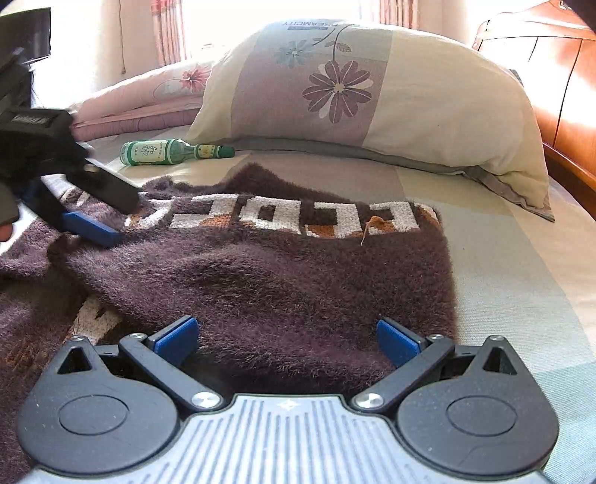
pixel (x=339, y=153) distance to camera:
41.6 centimetres
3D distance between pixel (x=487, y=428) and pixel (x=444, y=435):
1.1 centimetres
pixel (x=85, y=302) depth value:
17.9 centimetres
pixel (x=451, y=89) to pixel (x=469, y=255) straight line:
27.1 centimetres
